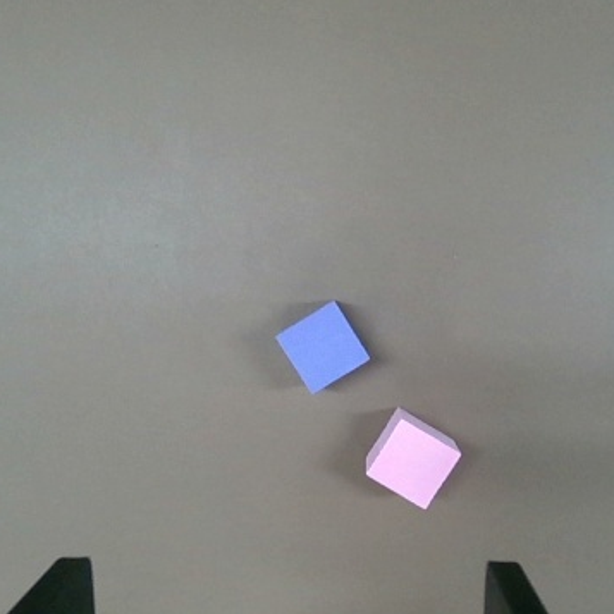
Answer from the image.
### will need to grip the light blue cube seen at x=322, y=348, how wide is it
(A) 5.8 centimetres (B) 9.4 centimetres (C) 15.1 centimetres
A

